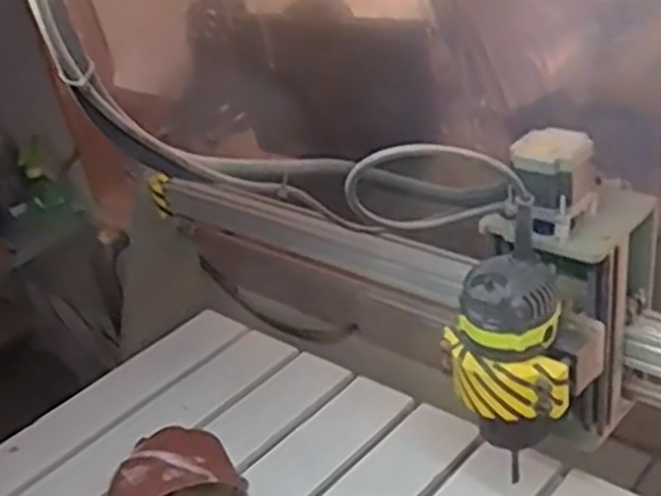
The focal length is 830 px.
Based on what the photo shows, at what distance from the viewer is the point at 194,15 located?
8.053 ft

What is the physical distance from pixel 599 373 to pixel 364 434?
35.0cm

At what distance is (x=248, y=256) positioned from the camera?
4.168 feet

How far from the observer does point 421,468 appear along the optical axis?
0.907 m

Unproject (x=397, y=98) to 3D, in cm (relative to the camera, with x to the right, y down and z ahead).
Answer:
(15.0, -32.4, 186.1)

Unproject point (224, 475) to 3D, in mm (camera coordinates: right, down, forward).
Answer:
(-114, 247, 890)

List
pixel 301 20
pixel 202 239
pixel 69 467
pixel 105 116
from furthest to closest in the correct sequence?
pixel 301 20 → pixel 202 239 → pixel 69 467 → pixel 105 116

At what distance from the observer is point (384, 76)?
179.8 centimetres

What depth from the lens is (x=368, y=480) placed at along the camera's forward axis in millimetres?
917

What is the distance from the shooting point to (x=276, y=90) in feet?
5.812

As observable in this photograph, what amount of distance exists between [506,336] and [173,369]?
62.9cm

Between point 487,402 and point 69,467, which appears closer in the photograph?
point 487,402

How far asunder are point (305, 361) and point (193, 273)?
295 millimetres

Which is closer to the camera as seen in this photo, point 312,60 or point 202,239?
point 202,239

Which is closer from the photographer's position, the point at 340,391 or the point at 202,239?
the point at 340,391

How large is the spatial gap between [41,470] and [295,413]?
12.41 inches

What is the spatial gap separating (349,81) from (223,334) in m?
0.769

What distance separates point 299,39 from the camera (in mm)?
1632

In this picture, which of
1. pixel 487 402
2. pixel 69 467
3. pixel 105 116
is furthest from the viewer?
pixel 69 467

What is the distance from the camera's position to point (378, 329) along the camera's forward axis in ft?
4.259

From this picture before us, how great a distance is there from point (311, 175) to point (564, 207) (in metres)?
0.233

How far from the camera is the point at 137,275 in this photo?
1.332 m

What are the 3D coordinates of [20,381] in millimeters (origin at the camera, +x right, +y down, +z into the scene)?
(-708, 310, 1933)
